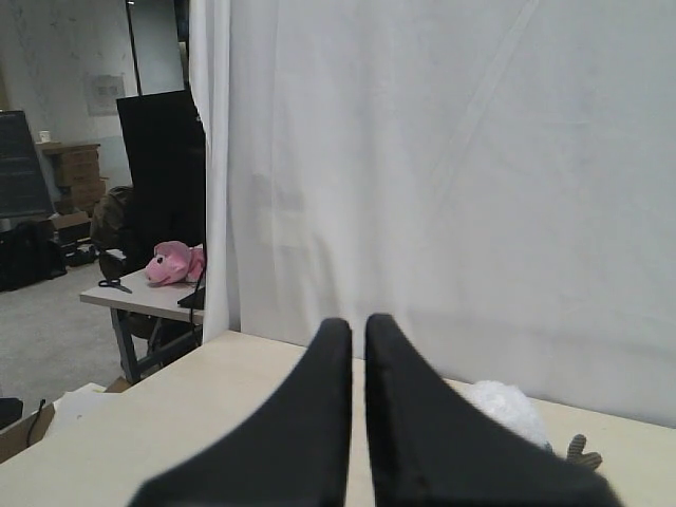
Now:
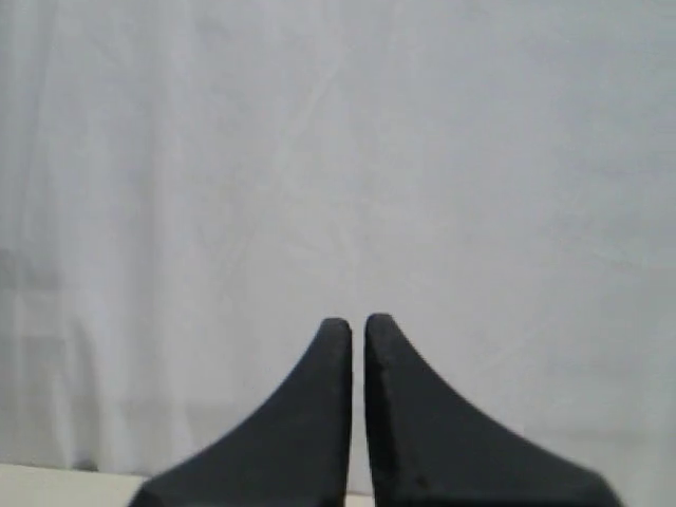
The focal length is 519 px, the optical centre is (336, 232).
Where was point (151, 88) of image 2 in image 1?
[371, 25]
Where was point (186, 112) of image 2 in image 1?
[403, 45]
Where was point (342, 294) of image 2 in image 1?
[558, 217]
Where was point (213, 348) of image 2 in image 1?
[430, 262]
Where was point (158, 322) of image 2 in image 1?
[382, 238]
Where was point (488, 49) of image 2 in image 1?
out of view
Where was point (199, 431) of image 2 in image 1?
[419, 331]
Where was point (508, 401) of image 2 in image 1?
out of view
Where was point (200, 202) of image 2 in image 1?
[416, 131]
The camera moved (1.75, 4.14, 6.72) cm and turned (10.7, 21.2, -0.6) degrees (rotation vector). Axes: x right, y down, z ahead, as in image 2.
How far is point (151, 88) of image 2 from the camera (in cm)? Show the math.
Match in image 1: (371, 25)
Lens distortion: small
Without the rotation = (371, 25) rotated by (-10.7, -21.2, 0.6) degrees = (179, 125)
Shift in y = 125 - 88 = 37 px
Pixels from centre = 125 - 232 = -107 px
Depth = (focal length * move down - pixels from centre * move ahead) / shift = (519 * 4.14 - (-107) * 6.72) / 37 = (2148.66 - (-719.04)) / 37 = 2867.7 / 37 = 77.5 cm
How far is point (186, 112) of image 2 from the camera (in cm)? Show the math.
Match in image 1: (403, 45)
Lens distortion: small
Without the rotation = (403, 45) rotated by (-10.7, -21.2, 0.6) degrees = (210, 147)
Shift in y = 147 - 112 = 35 px
Pixels from centre = 147 - 232 = -85 px
Depth = (focal length * move down - pixels from centre * move ahead) / shift = (519 * 4.14 - (-85) * 6.72) / 35 = (2148.66 - (-571.2)) / 35 = 2719.86 / 35 = 77.7 cm
